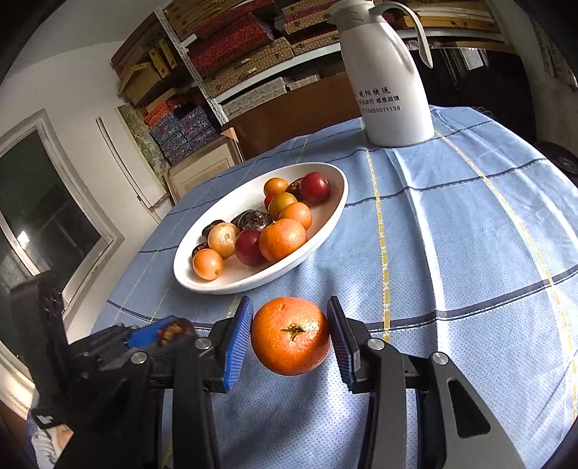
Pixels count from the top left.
Can you measure pixel [126, 323] to pixel [411, 260]? In inches, please. No need to be exact. -> Roughly 17 in
Can you measure pixel [270, 92] to pixel [401, 262]? In inches, please. No need to be exact. -> Roughly 49 in
Can you measure pixel [224, 115] to pixel [294, 215]? In inches, please. No need to be exact. -> Roughly 49 in
From the camera's point of view, is pixel [401, 262] or pixel [166, 110] farther away? -> Pixel [166, 110]
How far into the scene is pixel [411, 260], counting from the camera? In inches, please. No need to be exact. -> Roughly 7 in
Does the gap between the lens and pixel [224, 115] exceed 86 in? -> Nope
Tell me the distance between the camera and pixel [270, 92]. In inches, please. No need to be exact. -> Roughly 40 in
